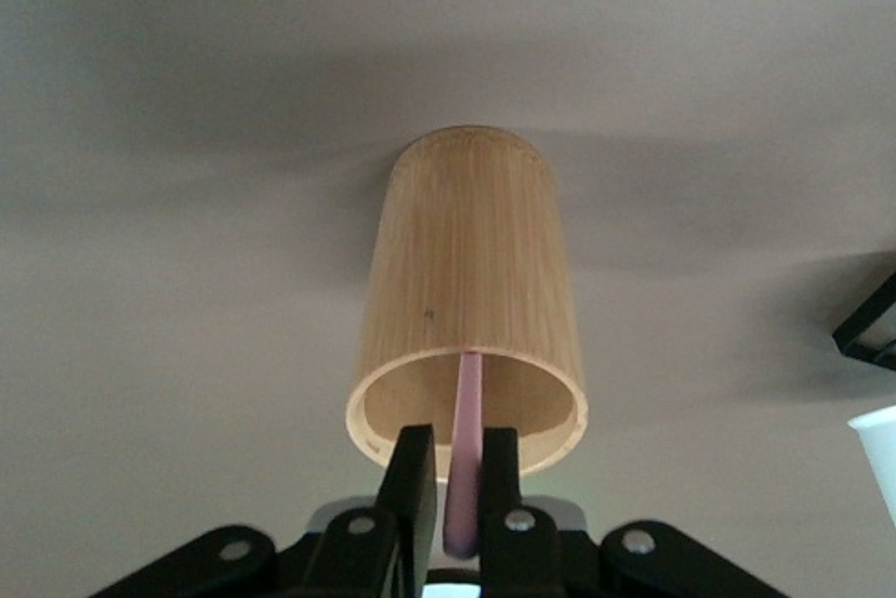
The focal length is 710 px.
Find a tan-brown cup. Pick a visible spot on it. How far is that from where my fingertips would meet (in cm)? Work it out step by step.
Where the fingertips would meet: at (460, 462), depth ~ 16.4 cm
Tan-brown cup: at (468, 276), depth ~ 23.8 cm
Ahead = object depth - fingertip depth = 23.8 - 16.4 = 7.4 cm
Right of the fingertips ~ -0.2 cm
Down from the fingertips ~ -3.6 cm
Distance = sqrt(ahead**2 + right**2 + down**2) = sqrt(7.4**2 + (-0.2)**2 + (-3.6)**2) = 8.2 cm
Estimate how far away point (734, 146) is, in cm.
32.5
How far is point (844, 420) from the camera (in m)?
0.465
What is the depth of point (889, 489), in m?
0.308
